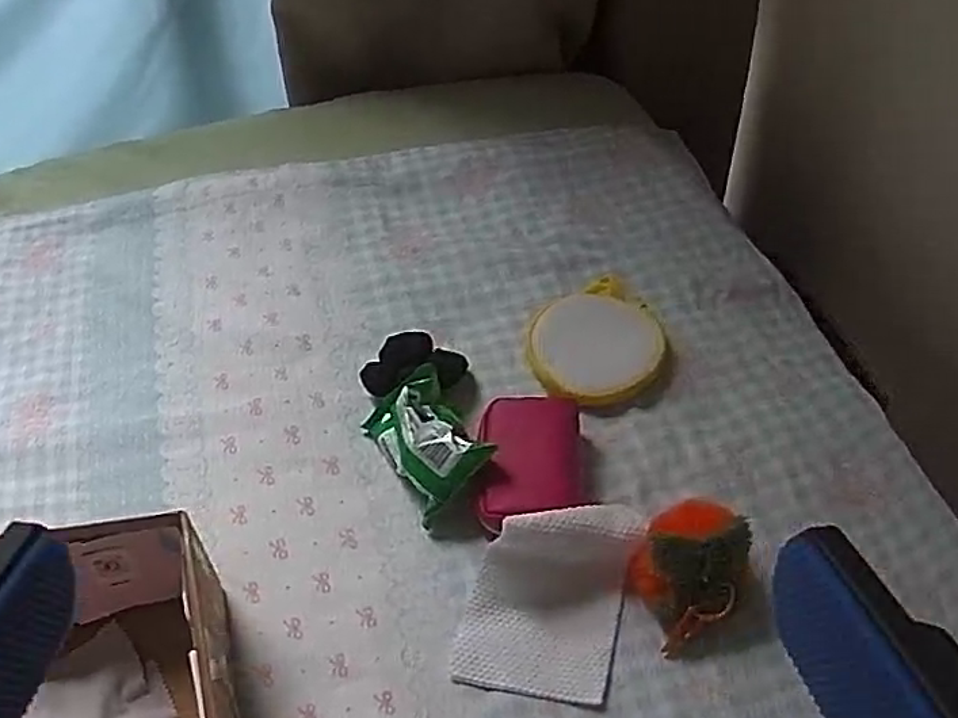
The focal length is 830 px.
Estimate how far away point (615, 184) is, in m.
0.789
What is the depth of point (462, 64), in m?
0.948
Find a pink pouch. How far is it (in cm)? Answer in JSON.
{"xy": [533, 474], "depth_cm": 53.1}
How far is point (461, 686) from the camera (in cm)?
47.3
